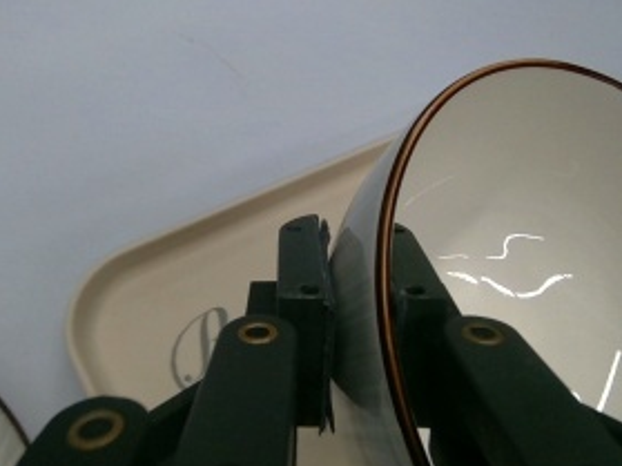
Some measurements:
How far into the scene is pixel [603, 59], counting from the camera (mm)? 400 mm
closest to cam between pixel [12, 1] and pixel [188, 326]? pixel [188, 326]
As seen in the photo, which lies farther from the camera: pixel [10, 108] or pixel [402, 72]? pixel [402, 72]
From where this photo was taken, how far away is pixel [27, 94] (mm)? 245 mm
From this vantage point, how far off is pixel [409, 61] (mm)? 338 mm
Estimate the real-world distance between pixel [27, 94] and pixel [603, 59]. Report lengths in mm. 421 mm
